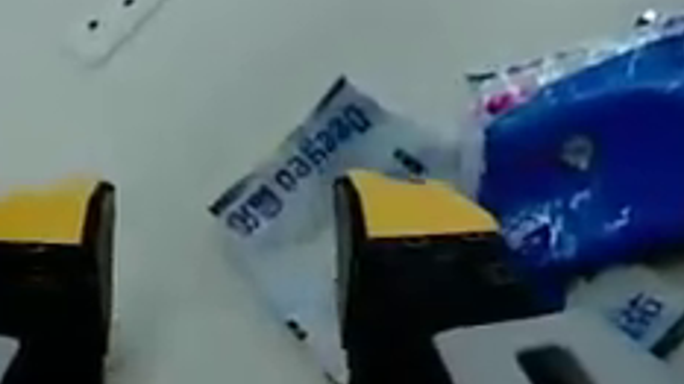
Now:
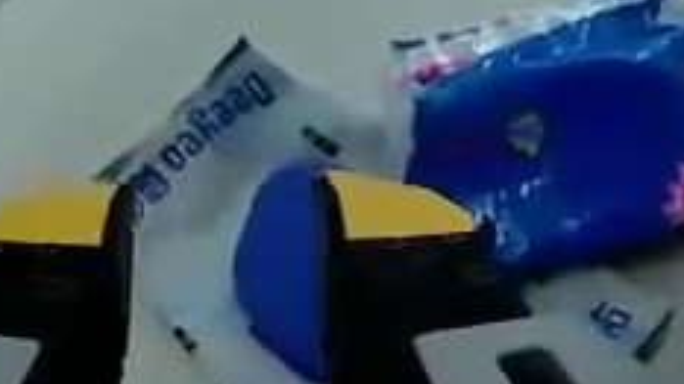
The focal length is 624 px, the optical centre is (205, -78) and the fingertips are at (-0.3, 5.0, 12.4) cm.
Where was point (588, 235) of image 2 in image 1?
[625, 238]
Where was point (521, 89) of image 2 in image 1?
[574, 116]
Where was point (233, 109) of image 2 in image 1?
[335, 137]
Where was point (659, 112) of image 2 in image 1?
out of view
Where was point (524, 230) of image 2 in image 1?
[573, 233]
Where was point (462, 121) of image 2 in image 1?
[524, 144]
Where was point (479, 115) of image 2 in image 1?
[539, 139]
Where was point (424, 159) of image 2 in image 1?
[492, 177]
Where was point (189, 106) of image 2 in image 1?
[298, 136]
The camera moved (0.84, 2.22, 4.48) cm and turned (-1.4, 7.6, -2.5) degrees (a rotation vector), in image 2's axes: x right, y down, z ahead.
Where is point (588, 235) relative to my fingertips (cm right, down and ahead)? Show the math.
In image 1: (625, 238)
Lens distortion: too large to triangulate
Depth ≈ 16.0 cm
Right of the camera ≈ 12.8 cm
Down from the camera ≈ 10.4 cm
From the fingertips = (right, down, depth) - fingertips = (12.8, 10.4, 16.0) - (-0.3, 5.0, 12.4) = (13.1, 5.4, 3.6) cm
Between the fingers? no
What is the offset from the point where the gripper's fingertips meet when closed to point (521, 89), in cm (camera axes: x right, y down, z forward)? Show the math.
In image 1: (574, 116)
Lens distortion: too large to triangulate
Depth ≈ 18.7 cm
Right of the camera ≈ 10.7 cm
Down from the camera ≈ 5.7 cm
From the fingertips = (right, down, depth) - fingertips = (10.7, 5.7, 18.7) - (-0.3, 5.0, 12.4) = (11.0, 0.7, 6.3) cm
Between the fingers? no
